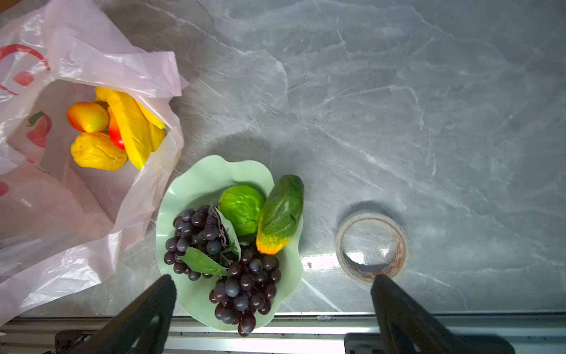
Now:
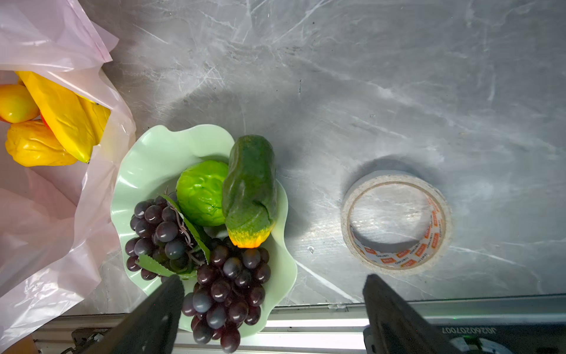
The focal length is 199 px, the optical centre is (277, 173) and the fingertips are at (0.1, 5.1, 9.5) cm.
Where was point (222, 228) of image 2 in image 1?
[245, 238]
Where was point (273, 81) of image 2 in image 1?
[297, 137]
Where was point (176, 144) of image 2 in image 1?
[224, 170]
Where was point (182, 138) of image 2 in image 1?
[233, 167]
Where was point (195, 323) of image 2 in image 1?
[220, 308]
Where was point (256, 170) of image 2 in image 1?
[295, 196]
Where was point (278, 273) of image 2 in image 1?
[286, 277]
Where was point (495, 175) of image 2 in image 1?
[437, 223]
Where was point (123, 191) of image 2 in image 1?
[170, 198]
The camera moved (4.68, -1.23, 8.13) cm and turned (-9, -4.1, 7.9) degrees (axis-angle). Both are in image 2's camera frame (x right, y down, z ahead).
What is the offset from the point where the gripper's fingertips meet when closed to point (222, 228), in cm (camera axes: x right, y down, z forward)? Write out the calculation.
In image 1: (245, 238)
Lens distortion: small
With the camera's turn undone = (245, 238) rotated by (9, 4.1, -7.9) degrees = (267, 207)
Shift in x = 267 - 222 = 45 px
Pixels from centre = 267 - 277 = -10 px
Depth = (focal length * move right - pixels from centre * move ahead) / shift = (199 * 4.68 - (-10) * 8.13) / 45 = (931.32 - (-81.3)) / 45 = 1012.62 / 45 = 22.5 cm
Right of the camera ≈ -6.1 cm
Down from the camera ≈ 5.8 cm
From the fingertips = (right, down, depth) - fingertips = (-6.1, 5.8, 22.5) - (0.1, 5.1, 9.5) = (-6.2, 0.7, 13.0) cm
Between the fingers? no
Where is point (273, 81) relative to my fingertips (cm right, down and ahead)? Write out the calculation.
In image 1: (297, 137)
Lens distortion: small
With the camera's turn undone = (297, 137) rotated by (9, 4.1, -7.9) degrees = (305, 99)
Shift in x = 305 - 273 = 32 px
Pixels from centre = 305 - 277 = 28 px
Depth = (focal length * move right - pixels from centre * move ahead) / shift = (199 * 4.68 - 28 * 8.13) / 32 = (931.32 - 227.64) / 32 = 703.68 / 32 = 22.0 cm
Right of the camera ≈ -0.4 cm
Down from the camera ≈ -9.5 cm
From the fingertips = (right, down, depth) - fingertips = (-0.4, -9.5, 22.0) - (0.1, 5.1, 9.5) = (-0.5, -14.6, 12.5) cm
Between the fingers? no
